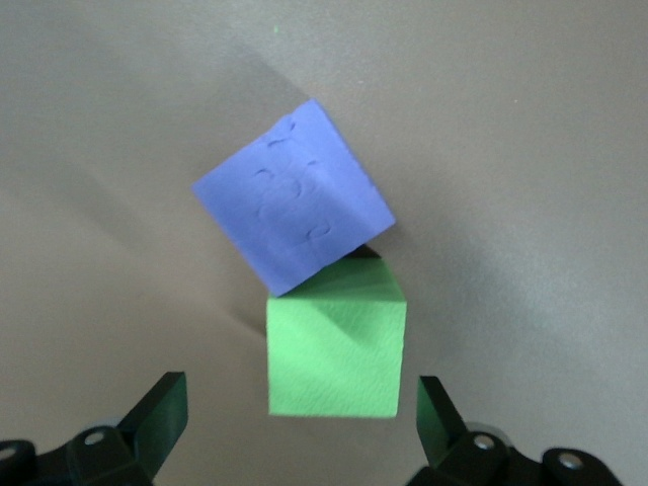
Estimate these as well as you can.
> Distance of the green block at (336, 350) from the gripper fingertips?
About 0.025 m.
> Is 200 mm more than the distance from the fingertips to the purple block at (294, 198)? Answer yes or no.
Yes.
